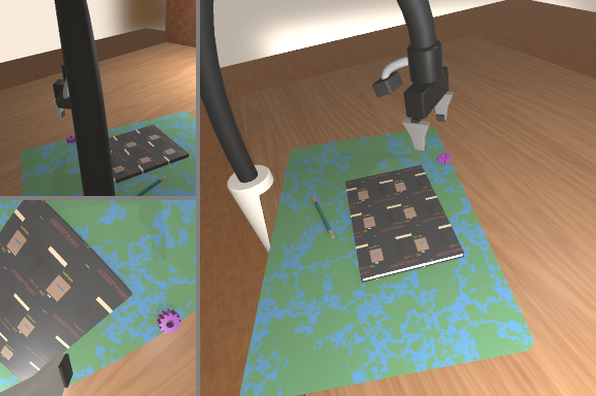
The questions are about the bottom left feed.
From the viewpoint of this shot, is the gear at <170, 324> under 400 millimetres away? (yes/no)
yes
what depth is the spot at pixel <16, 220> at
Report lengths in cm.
Approximately 15.1 centimetres.
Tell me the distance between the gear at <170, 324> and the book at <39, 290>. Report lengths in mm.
I get 154 millimetres.
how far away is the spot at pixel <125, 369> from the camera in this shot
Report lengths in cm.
20.7 centimetres.
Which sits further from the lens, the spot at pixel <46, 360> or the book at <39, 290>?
The spot at pixel <46, 360> is the farther one.
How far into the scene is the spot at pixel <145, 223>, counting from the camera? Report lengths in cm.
Estimated at 14.5 centimetres.
